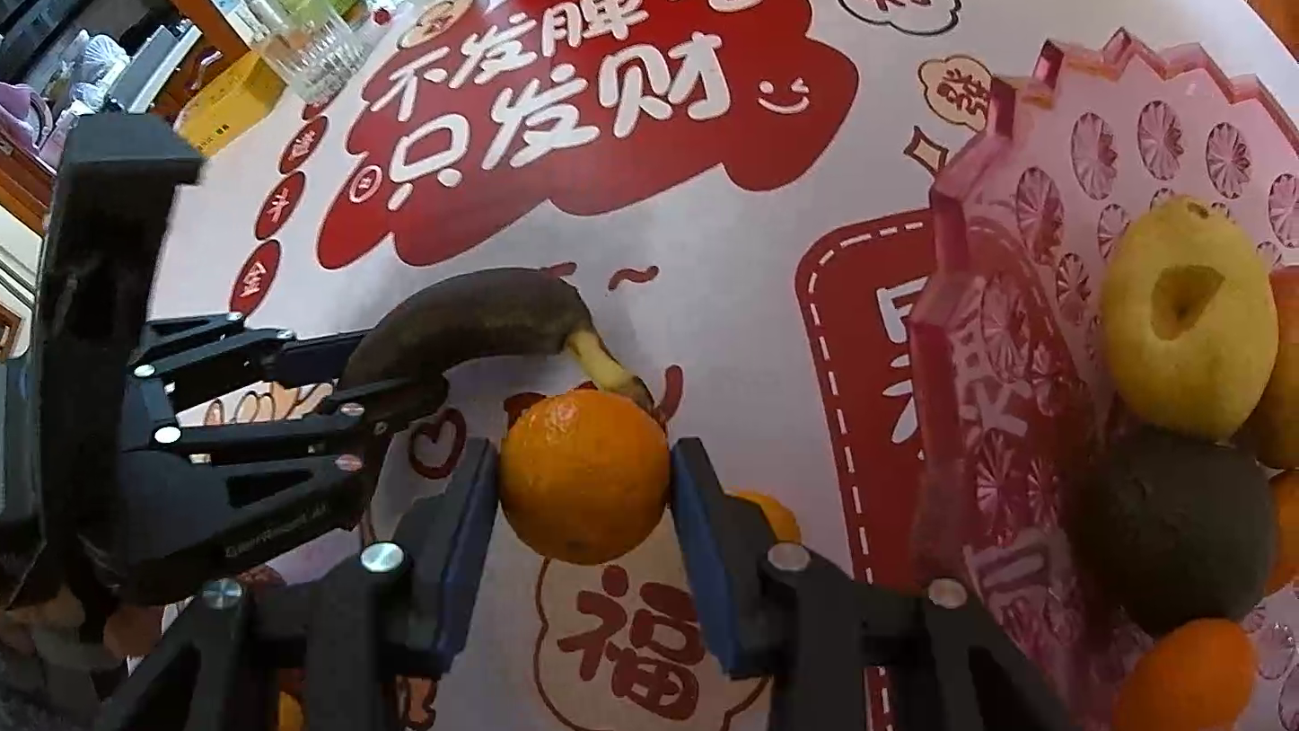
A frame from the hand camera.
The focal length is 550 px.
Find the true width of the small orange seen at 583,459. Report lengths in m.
0.035 m, roughly.
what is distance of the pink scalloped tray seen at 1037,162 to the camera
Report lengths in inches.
I'd say 4.6 in.
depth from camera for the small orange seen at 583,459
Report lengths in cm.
10.5 cm or so.
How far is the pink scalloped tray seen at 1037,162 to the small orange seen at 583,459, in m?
About 0.155 m.
